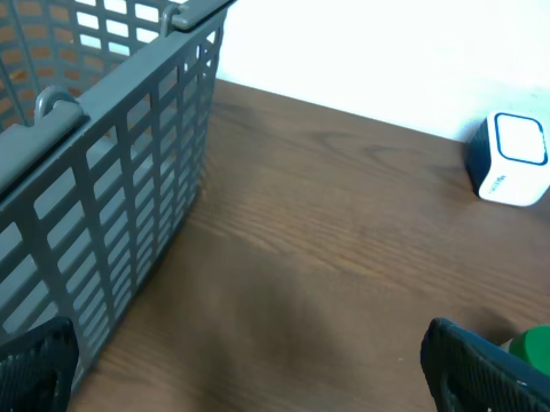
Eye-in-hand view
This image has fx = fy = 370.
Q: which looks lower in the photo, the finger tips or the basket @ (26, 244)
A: In the photo, the finger tips appear lower than the basket @ (26, 244).
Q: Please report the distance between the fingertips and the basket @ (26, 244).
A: Around 11.3 cm to the basket.
